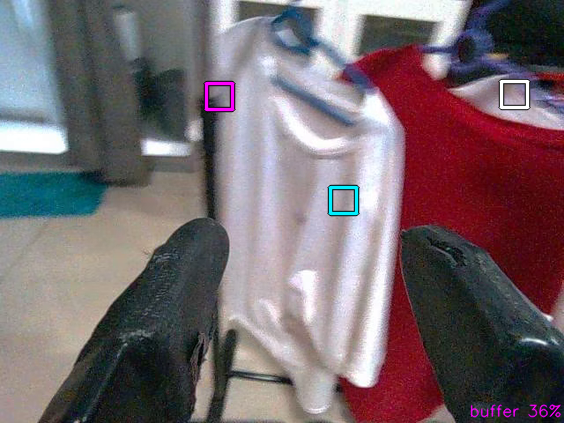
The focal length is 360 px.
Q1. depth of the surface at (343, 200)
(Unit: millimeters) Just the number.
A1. 390

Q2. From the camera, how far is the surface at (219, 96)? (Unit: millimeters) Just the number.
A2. 437

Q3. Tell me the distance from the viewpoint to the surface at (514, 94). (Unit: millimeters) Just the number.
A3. 460

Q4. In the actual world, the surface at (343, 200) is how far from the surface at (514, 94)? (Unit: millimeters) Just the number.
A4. 281

